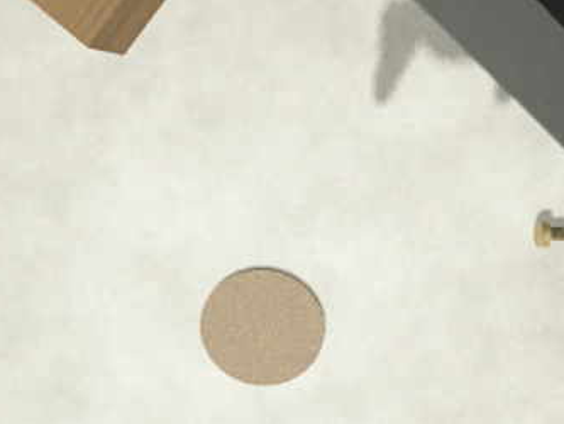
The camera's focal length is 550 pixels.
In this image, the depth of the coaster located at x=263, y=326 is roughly 40.3 cm.
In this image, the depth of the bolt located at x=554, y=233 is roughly 35.3 cm.
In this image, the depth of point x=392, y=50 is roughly 35.9 cm.
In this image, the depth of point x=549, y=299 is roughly 37.5 cm.
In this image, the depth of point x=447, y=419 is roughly 40.3 cm.
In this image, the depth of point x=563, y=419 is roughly 39.1 cm.
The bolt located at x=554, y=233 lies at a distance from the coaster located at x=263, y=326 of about 21.5 cm.
